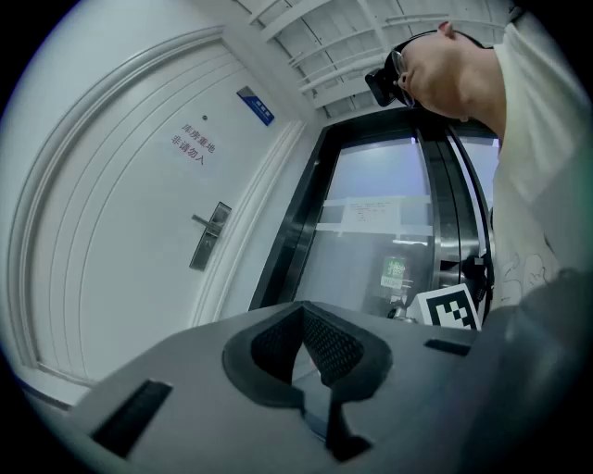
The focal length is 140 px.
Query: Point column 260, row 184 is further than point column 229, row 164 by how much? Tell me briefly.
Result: Estimated 11.6 cm.
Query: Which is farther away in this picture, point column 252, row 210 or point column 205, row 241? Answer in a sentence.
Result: It's point column 252, row 210.
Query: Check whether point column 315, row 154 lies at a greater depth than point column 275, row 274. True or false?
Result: true
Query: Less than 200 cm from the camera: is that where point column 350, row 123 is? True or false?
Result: true
